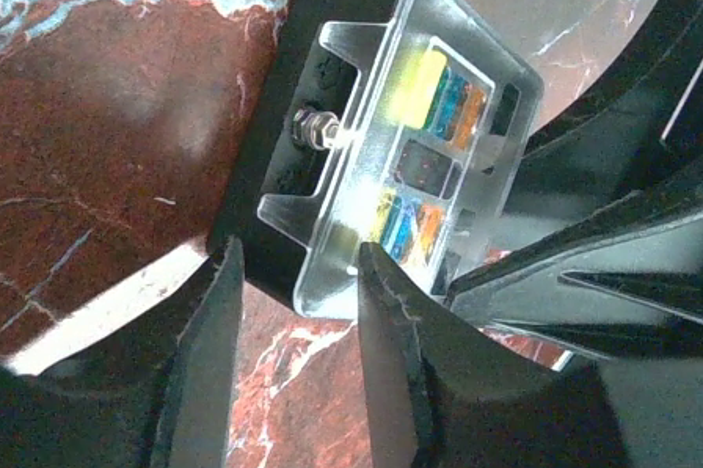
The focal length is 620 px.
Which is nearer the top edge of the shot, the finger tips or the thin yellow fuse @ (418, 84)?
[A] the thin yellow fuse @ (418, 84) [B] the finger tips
[A] the thin yellow fuse @ (418, 84)
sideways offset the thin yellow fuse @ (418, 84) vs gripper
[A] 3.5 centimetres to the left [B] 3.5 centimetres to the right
[B] 3.5 centimetres to the right
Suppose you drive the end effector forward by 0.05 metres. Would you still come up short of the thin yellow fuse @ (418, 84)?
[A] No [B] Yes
[A] No
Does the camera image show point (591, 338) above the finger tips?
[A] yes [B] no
[B] no
